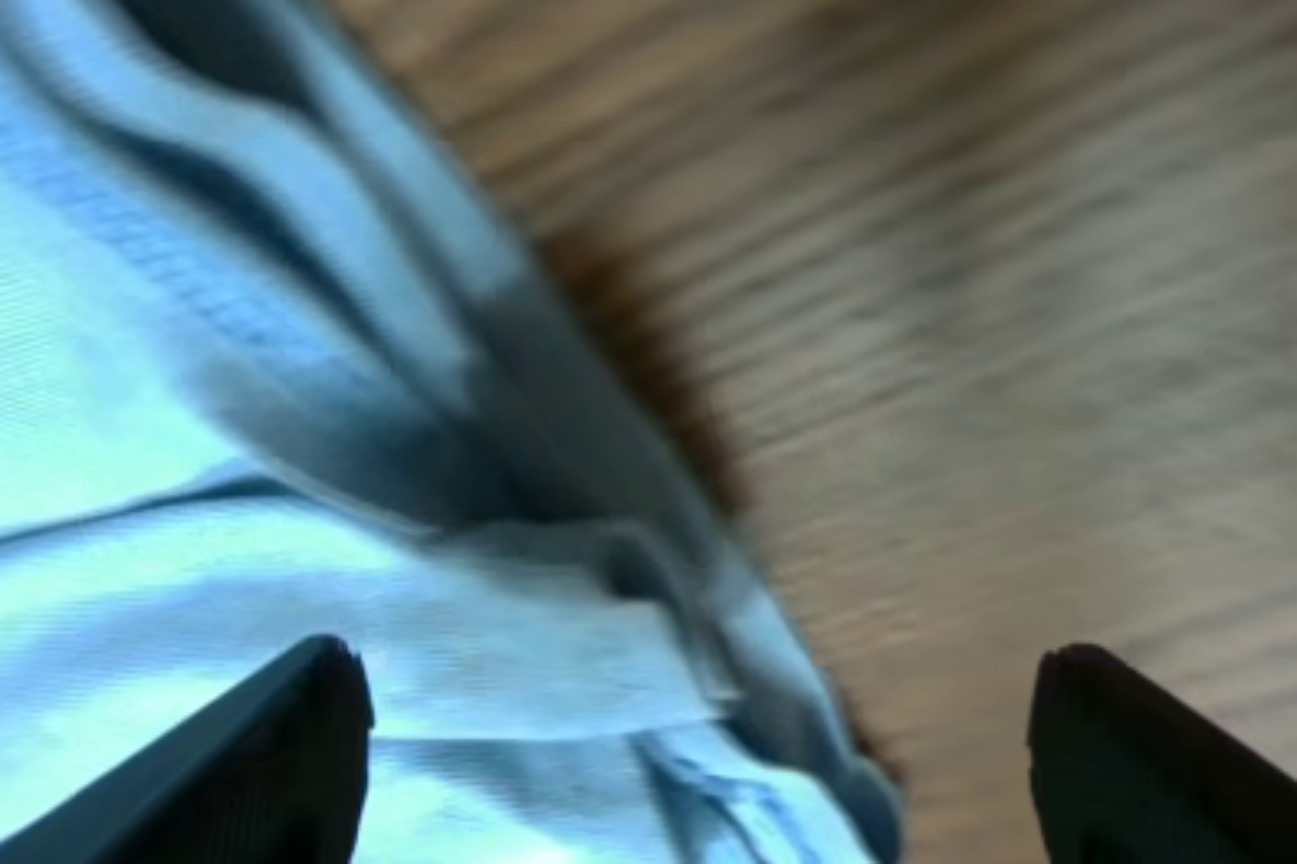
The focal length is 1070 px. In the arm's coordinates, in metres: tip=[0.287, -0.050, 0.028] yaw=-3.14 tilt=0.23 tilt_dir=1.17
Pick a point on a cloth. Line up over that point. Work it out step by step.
Cloth: at (139, 399)
Going straight down, the gripper lands at: (726, 419)
Gap right in the image ≈ -0.064 m
Gap up in the image ≈ 0.007 m
Image right, in the arm's axes = (cos(yaw), sin(yaw)) = (cos(-3.14), sin(-3.14)) = (-1.000, -0.002)
Image up, in the arm's axes = (-sin(yaw), cos(yaw)) = (0.002, -1.000)
Move = gap right × image right + gap up × image up = -0.064 × (-1.000, -0.002) + 0.007 × (0.002, -1.000) = (0.064, -0.007) m
Target = tip + move = (0.287, -0.050) + (0.064, -0.007) = (0.351, -0.057) m
Distance to move = √(0.064² + (-0.007)²) = 0.064 m
Lined up before the move (within 0.02 m)? 0.064 ≥ 0.02, so no
